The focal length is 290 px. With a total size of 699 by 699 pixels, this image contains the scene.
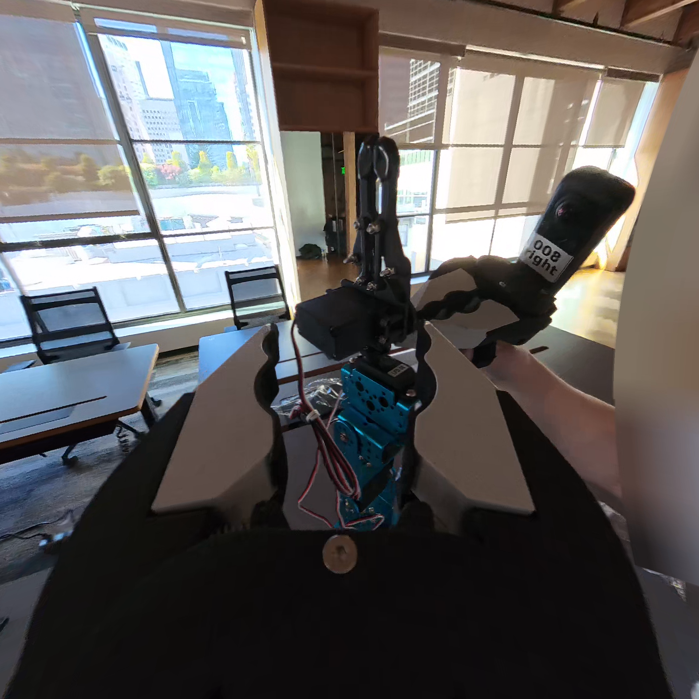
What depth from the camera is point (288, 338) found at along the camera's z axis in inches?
75.42

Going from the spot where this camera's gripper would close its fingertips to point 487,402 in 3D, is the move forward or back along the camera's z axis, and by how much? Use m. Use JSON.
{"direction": "back", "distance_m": 0.067}

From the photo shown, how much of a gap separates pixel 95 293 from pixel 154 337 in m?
1.038

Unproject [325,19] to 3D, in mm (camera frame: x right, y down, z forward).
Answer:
(-199, -2752, 2446)

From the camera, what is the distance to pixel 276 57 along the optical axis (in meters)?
2.454

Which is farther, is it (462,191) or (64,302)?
(462,191)

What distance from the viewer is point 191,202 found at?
2951mm

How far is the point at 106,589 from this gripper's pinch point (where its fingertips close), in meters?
0.124

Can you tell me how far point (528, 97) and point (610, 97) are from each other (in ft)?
4.909

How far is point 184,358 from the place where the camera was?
3136 mm

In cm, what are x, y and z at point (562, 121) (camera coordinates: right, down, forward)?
(303.0, -323.7, 416.9)

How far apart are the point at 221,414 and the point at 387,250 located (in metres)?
0.110

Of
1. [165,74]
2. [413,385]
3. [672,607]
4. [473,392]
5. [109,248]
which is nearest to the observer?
[473,392]

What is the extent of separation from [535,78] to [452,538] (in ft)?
18.392

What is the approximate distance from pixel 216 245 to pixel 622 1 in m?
5.631

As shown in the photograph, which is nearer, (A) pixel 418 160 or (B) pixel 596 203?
(B) pixel 596 203

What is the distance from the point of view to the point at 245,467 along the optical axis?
2.70 inches

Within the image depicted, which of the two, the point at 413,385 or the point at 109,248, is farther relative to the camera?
the point at 109,248

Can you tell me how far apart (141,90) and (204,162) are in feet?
2.062

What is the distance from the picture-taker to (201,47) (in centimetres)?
249.4

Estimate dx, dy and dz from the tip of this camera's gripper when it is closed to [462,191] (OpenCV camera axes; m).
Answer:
(1.586, -2.192, 3.947)

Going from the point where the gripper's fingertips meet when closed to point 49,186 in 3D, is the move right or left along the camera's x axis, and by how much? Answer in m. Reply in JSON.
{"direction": "left", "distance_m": 2.553}

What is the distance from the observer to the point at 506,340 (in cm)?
21.1

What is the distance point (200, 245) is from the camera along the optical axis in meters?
3.140

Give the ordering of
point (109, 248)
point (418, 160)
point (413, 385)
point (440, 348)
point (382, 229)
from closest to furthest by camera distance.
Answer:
point (440, 348) < point (382, 229) < point (413, 385) < point (109, 248) < point (418, 160)

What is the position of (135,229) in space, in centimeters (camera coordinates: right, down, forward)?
(-208.5, -116.6, 285.9)

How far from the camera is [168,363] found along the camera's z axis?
3.059 m
